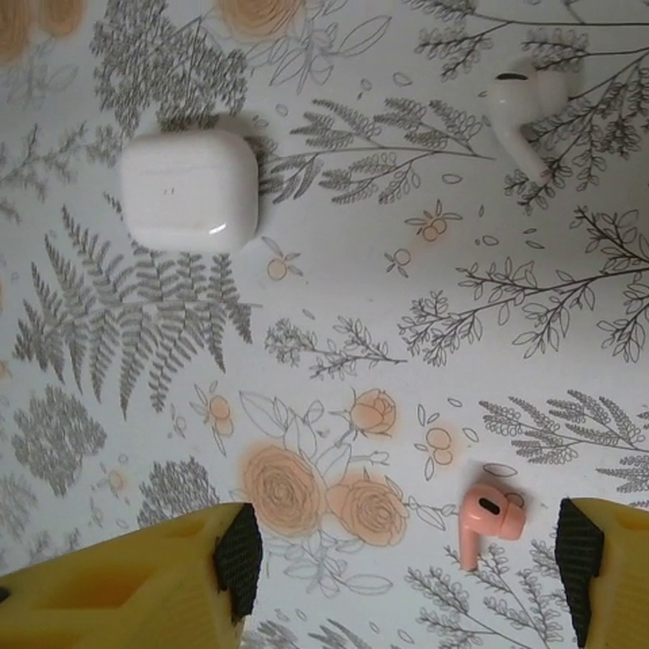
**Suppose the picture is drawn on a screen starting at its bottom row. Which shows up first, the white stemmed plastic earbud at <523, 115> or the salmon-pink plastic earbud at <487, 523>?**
The salmon-pink plastic earbud.

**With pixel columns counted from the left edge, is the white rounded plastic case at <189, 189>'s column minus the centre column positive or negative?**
Negative.

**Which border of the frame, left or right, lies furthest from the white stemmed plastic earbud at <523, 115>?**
Left.

